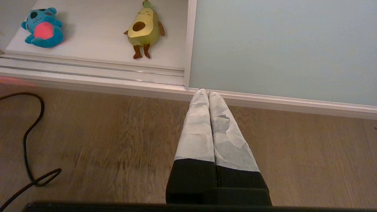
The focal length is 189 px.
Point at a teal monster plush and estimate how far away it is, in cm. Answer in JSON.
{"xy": [42, 28], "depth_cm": 71.8}
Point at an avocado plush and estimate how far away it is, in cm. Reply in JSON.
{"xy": [144, 28], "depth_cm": 72.7}
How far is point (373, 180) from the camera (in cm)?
73.6
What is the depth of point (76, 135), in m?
0.71
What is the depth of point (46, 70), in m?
0.74
